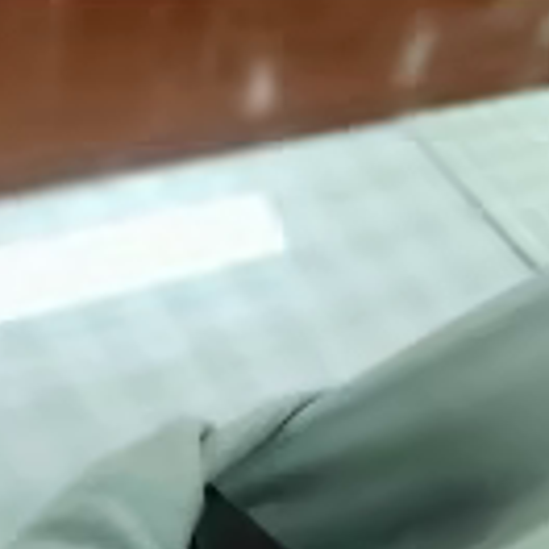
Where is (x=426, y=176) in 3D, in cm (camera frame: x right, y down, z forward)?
(16.0, -10.3, 109.2)

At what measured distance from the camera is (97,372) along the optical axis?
810 millimetres

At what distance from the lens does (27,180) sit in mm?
908

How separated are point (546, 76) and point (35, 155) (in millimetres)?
649

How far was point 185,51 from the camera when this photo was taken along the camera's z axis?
3.354ft

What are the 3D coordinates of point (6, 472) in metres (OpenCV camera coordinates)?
(-0.200, 0.147, 0.724)

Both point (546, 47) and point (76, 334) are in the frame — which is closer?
point (76, 334)

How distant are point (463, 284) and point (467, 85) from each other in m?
0.308

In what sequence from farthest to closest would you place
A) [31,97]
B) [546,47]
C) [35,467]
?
[546,47] → [31,97] → [35,467]

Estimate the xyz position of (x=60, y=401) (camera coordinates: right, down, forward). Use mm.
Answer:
(-170, 101, 781)

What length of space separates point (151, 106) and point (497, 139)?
39.1 cm

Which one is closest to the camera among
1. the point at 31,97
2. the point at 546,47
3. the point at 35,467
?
the point at 35,467

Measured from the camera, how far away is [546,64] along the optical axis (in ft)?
4.116

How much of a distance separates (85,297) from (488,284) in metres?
0.402

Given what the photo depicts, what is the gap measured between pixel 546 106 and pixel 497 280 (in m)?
0.301

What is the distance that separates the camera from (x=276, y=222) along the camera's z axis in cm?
97.4

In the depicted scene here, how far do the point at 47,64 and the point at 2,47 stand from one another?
45mm

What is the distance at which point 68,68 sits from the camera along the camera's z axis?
0.962 meters

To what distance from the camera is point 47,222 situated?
888 mm

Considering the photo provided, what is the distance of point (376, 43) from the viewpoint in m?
1.132

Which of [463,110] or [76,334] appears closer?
[76,334]

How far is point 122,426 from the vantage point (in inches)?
30.80

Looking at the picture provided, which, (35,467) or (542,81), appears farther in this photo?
(542,81)
